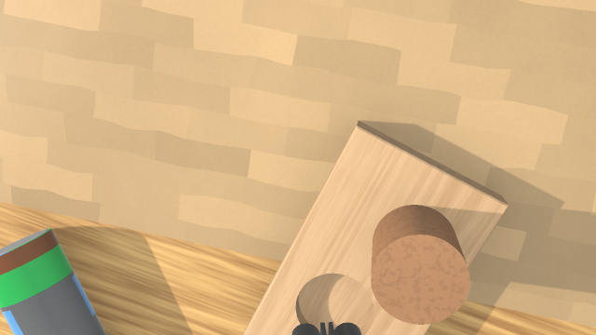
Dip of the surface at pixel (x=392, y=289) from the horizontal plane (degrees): 0°
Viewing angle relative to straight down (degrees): 16°
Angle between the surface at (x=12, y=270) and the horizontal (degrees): 23°
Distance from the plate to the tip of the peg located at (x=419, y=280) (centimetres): 2.7 cm
